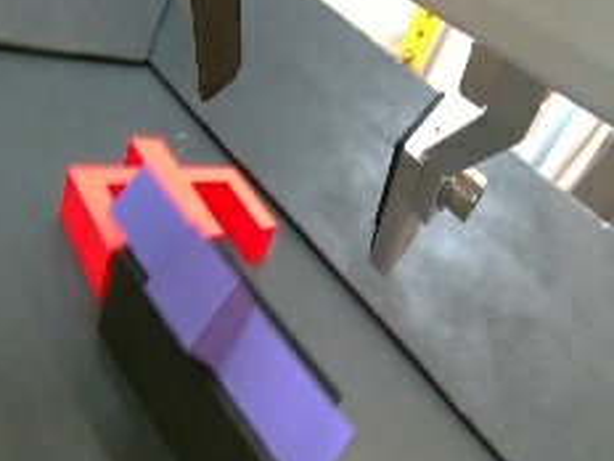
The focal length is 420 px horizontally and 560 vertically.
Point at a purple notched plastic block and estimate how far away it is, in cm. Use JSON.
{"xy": [202, 298], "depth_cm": 17.3}
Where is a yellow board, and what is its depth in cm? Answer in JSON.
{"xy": [424, 30], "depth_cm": 51.0}
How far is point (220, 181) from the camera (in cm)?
36.7
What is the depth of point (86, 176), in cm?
28.3
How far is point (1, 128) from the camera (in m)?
0.324
